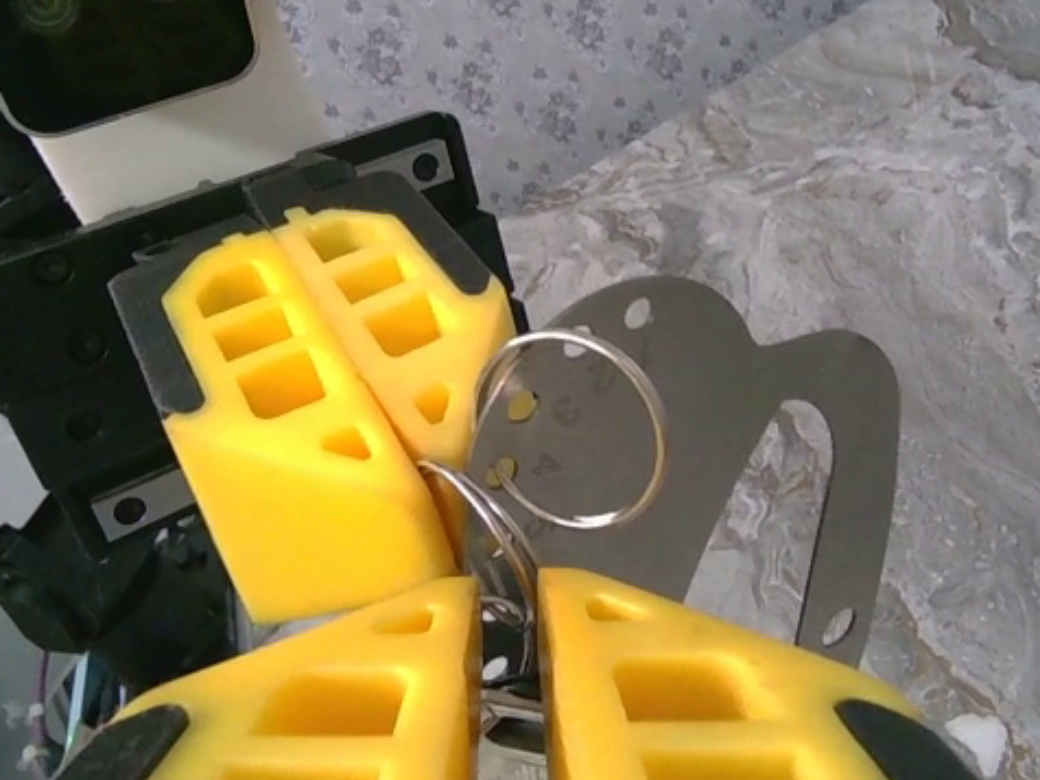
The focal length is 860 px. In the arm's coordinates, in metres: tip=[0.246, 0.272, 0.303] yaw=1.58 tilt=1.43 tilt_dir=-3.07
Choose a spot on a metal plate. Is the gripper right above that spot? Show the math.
Metal plate: pixel (582, 451)
Going straight down, the gripper lands: below the picture
Offset right in the picture ≈ 0.006 m
Offset up in the picture ≈ 0.036 m
Picture right, in the arm's axes = (cos(yaw), sin(yaw)) = (cos(1.58), sin(1.58)) = (-0.009, 1.000)
Picture up, in the arm's axes = (-sin(yaw), cos(yaw)) = (-1.000, -0.009)
Move = offset right × picture right + offset up × picture up = 0.006 × (-0.009, 1.000) + 0.036 × (-1.000, -0.009) = (-0.036, 0.006) m
Goal = tip + move = (0.246, 0.272) + (-0.036, 0.006) = (0.210, 0.278) m
Distance to move = √((-0.036)² + 0.006²) = 0.036 m
Lined up (within 0.02 m)? 0.036 ≥ 0.02, so no
